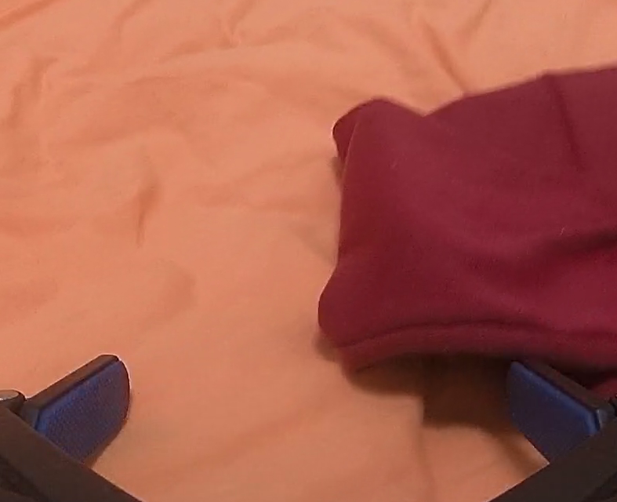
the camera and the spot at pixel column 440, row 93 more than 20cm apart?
yes
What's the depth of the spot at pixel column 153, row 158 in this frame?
about 30.1cm
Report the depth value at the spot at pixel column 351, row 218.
about 21.3cm
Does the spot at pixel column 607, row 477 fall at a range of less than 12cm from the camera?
yes
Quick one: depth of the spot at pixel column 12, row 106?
about 33.7cm
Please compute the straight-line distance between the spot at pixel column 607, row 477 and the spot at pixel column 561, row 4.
about 40.3cm
